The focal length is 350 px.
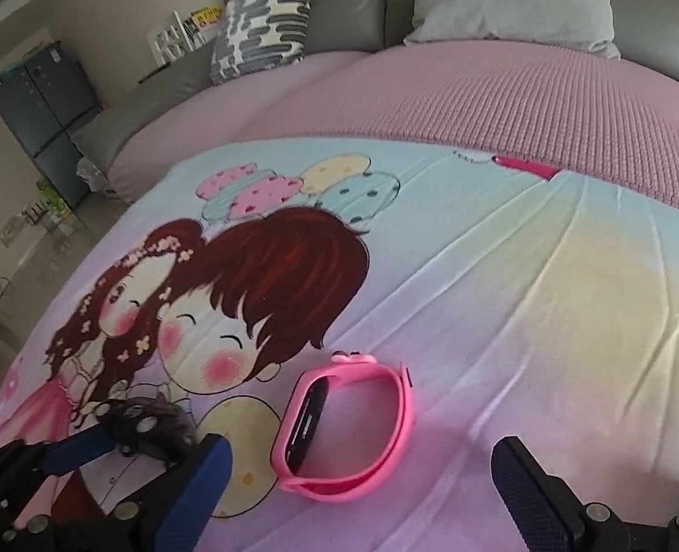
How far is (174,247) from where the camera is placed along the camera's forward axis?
0.918 ft

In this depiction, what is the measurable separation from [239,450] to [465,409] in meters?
0.104

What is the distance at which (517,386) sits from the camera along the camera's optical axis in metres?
0.123

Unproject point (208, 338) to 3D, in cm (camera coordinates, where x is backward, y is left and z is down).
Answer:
(-19.6, 7.8, 3.5)

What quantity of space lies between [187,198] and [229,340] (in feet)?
0.716

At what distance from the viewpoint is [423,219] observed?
0.672 feet

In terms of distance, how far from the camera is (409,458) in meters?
0.119

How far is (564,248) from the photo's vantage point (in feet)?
0.524

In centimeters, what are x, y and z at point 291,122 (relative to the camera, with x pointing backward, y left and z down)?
(-44.6, 6.6, -21.0)

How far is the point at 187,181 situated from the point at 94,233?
2764 millimetres

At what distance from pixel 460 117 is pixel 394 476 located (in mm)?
323

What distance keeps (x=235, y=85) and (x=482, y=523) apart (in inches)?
40.87

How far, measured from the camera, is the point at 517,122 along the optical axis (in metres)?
0.283

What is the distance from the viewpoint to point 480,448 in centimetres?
11.2

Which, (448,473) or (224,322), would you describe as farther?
(224,322)

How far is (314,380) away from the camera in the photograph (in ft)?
0.452

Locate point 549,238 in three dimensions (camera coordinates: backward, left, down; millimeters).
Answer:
(-167, -112, -24)

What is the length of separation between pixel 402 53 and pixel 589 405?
2.087 feet

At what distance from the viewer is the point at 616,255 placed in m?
0.147

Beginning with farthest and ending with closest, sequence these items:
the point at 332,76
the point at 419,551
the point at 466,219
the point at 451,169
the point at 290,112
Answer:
the point at 332,76 → the point at 290,112 → the point at 451,169 → the point at 466,219 → the point at 419,551

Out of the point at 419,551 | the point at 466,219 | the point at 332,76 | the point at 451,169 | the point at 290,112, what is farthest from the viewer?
the point at 332,76

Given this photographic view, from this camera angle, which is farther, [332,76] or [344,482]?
[332,76]

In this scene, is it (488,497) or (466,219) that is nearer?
(488,497)
